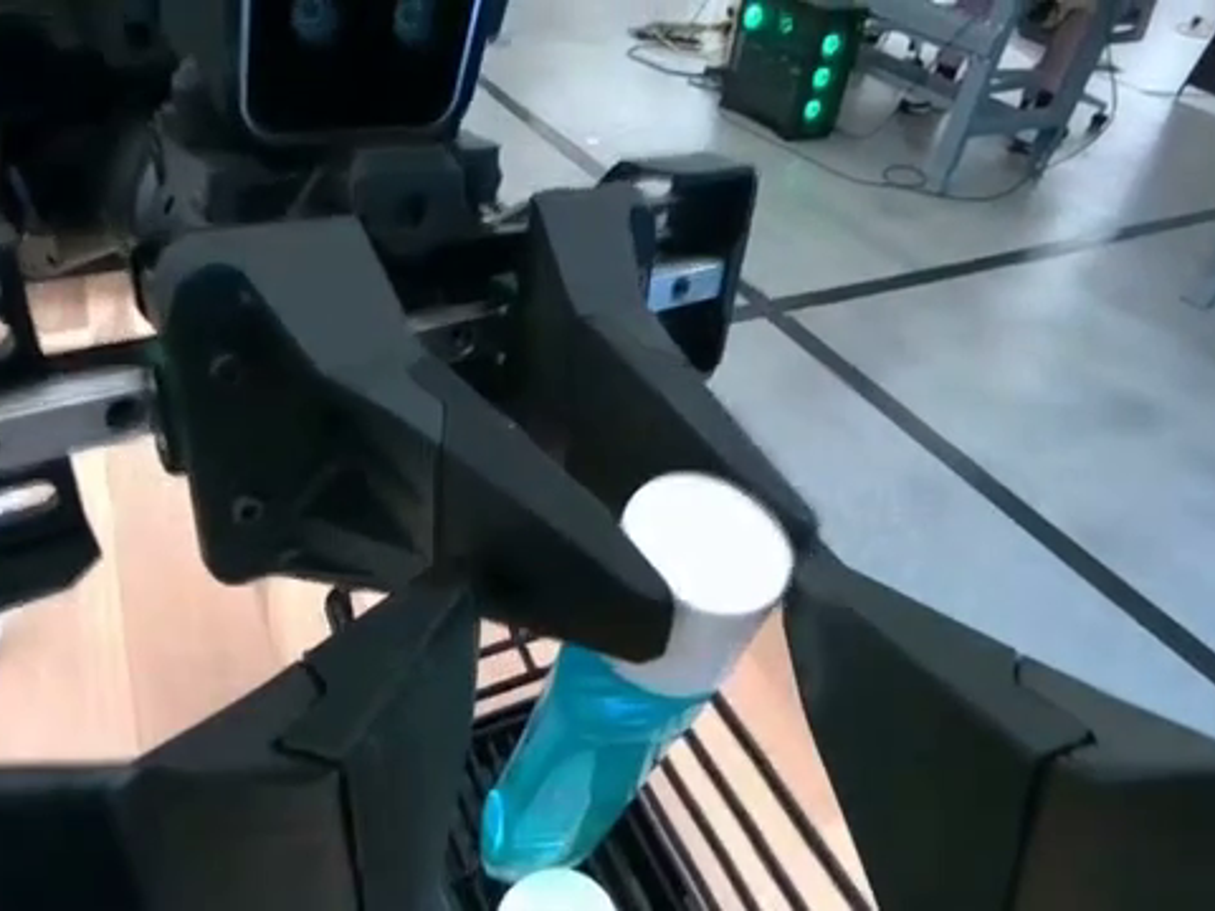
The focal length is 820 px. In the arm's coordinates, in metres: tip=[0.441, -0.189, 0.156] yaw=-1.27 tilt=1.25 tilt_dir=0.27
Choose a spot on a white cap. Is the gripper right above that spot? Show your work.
White cap: pixel (712, 542)
Where the gripper would land: (645, 587)
Error right in the picture ~ 0.007 m
Error up in the picture ~ 0.000 m
Picture right, in the arm's axes = (cos(yaw), sin(yaw)) = (cos(-1.27), sin(-1.27)) = (0.296, -0.955)
Picture up, in the arm's axes = (-sin(yaw), cos(yaw)) = (0.955, 0.296)
Move = error right * picture right + error up * picture up = 0.007 * (0.296, -0.955) + 0.000 * (0.955, 0.296) = (0.002, -0.007) m
Target = tip + move = (0.441, -0.189) + (0.002, -0.007) = (0.443, -0.196) m
Distance to move = sqrt(0.002**2 + (-0.007)**2) = 0.007 m
Lined up (within 0.02 m)? 0.007 < 0.02, so yes
